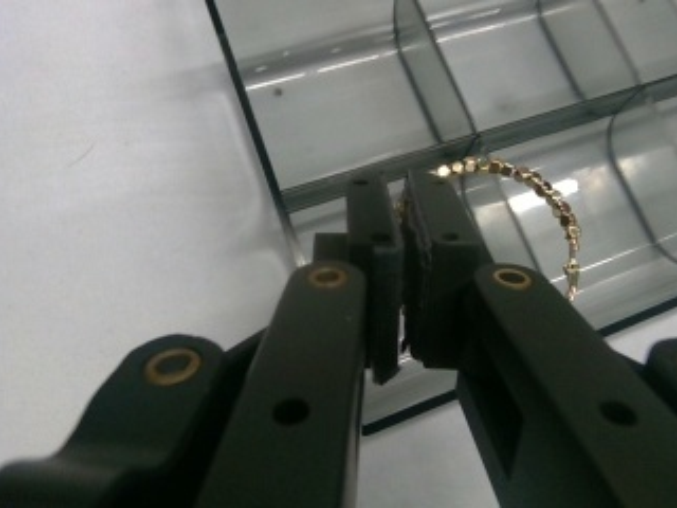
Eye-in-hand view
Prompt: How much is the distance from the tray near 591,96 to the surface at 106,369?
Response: 185 millimetres

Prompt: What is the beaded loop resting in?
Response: A clear divided tray

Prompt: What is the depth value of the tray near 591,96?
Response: 164 millimetres

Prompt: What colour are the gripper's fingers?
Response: The gripper's fingers are black.

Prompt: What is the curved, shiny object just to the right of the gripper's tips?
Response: A beaded bracelet

